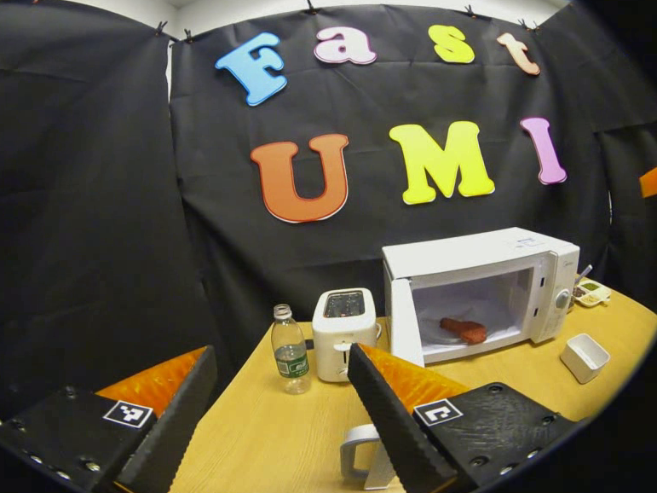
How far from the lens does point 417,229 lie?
2.730 feet

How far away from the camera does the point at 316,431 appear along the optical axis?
0.346 metres

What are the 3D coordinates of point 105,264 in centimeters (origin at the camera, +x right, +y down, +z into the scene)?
(-54.1, 6.3, 50.3)

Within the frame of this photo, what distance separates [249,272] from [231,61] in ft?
2.796

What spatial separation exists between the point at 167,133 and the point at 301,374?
0.824 metres

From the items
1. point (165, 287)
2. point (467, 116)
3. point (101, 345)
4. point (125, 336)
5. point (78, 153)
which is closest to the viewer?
point (78, 153)

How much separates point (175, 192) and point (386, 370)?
799mm

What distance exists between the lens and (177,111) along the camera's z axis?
692 millimetres

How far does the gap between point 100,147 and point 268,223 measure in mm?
561

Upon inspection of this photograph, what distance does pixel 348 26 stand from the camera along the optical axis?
0.709 meters

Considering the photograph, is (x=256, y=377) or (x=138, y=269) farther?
(x=138, y=269)

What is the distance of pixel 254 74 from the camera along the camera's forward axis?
0.733m

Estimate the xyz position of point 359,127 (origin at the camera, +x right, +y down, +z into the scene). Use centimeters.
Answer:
(10.9, -42.3, 78.5)

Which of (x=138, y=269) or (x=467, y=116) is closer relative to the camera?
(x=138, y=269)

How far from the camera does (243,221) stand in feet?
2.588

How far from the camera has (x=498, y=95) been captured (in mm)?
736

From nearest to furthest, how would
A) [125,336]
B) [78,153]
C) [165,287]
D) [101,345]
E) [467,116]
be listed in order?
[78,153] → [101,345] → [125,336] → [165,287] → [467,116]

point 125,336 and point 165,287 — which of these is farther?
point 165,287

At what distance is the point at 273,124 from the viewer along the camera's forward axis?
30.43 inches

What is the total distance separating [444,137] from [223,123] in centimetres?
73.3

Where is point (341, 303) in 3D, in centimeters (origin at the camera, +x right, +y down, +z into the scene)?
(2.9, 13.3, 55.3)

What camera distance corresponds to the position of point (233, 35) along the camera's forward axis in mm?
686

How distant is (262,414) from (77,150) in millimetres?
784
